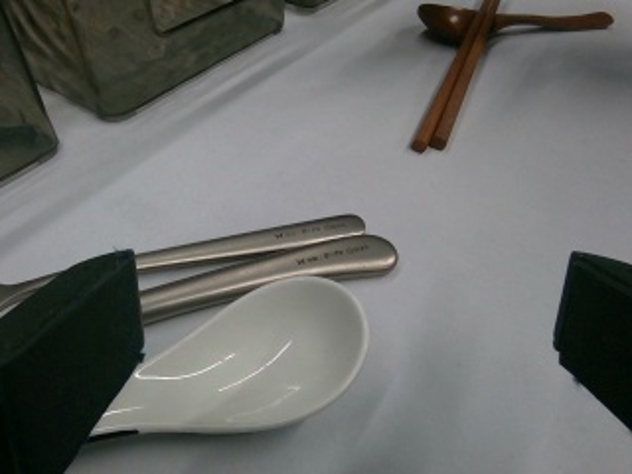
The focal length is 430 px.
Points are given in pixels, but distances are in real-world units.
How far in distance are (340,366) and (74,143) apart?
0.163m

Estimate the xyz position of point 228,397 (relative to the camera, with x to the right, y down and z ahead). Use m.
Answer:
(-0.025, 0.045, 0.120)

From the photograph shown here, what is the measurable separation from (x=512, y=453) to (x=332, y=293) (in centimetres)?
7.1

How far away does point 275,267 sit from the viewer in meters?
0.156

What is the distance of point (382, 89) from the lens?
25.5 centimetres

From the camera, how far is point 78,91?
205 millimetres

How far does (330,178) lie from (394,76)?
10.8cm

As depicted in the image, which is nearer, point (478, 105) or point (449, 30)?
point (478, 105)

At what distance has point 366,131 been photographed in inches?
8.90

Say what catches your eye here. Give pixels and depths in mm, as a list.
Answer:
- white ceramic spoon (257, 356): 129 mm
- wooden spoon (447, 20): 292 mm

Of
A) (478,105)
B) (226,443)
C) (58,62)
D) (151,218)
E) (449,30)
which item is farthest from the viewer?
(449,30)

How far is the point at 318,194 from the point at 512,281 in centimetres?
8.7

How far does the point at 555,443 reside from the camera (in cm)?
13.1

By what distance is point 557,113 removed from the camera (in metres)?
0.257

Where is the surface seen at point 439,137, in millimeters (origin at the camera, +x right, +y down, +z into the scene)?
(63, -51, 218)

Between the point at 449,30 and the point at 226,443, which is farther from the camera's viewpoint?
the point at 449,30

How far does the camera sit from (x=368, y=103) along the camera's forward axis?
24.3 cm

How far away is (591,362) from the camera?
2.94 inches
